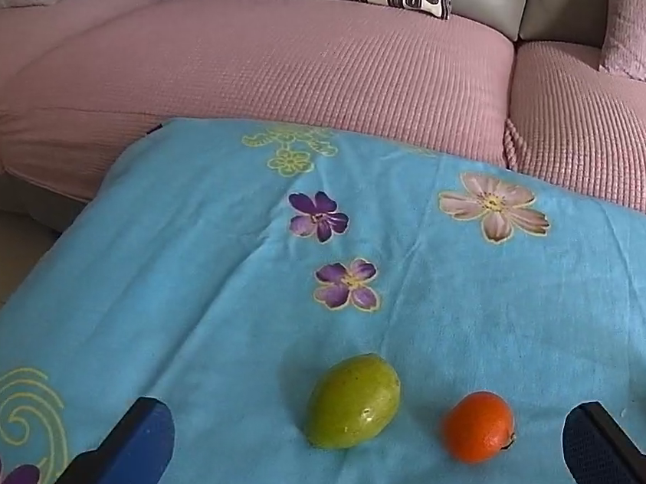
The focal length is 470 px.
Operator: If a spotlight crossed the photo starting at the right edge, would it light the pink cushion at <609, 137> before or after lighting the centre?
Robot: before
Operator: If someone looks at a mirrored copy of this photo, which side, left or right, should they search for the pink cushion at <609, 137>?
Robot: left
